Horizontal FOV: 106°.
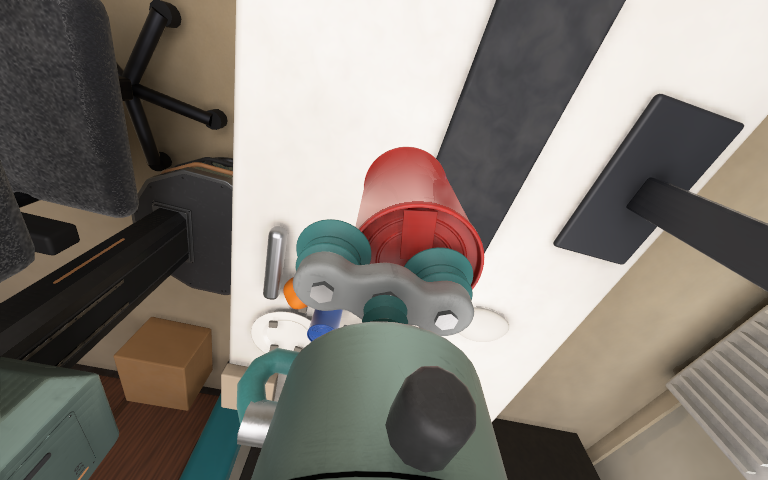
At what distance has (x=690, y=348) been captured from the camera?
1762mm

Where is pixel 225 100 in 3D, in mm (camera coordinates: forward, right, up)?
(1113, -610, 537)

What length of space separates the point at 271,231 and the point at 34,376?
0.46 m

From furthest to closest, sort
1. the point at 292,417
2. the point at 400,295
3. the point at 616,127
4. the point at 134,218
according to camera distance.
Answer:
1. the point at 134,218
2. the point at 616,127
3. the point at 400,295
4. the point at 292,417

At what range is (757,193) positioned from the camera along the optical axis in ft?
4.12

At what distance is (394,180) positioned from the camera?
14.6 cm

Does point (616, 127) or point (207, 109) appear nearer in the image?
point (616, 127)

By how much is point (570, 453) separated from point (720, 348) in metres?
1.20

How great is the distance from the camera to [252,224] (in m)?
0.57

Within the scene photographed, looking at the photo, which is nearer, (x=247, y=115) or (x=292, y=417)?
(x=292, y=417)

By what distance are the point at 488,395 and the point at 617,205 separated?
616 millimetres

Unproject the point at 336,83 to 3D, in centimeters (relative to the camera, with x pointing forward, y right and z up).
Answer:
(44.0, -7.2, 23.8)

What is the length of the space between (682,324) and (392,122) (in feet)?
7.17

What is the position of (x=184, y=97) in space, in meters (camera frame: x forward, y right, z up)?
(1.111, -0.766, 0.547)

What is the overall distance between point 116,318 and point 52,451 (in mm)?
432

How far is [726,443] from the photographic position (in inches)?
57.33

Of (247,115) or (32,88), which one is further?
(32,88)

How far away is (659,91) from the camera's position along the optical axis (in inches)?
17.18

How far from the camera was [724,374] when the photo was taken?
1.54 meters

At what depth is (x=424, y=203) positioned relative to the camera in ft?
0.38

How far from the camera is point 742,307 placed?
1588 millimetres

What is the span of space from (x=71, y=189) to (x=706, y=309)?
2796 mm

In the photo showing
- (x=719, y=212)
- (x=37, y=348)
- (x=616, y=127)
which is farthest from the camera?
(x=37, y=348)
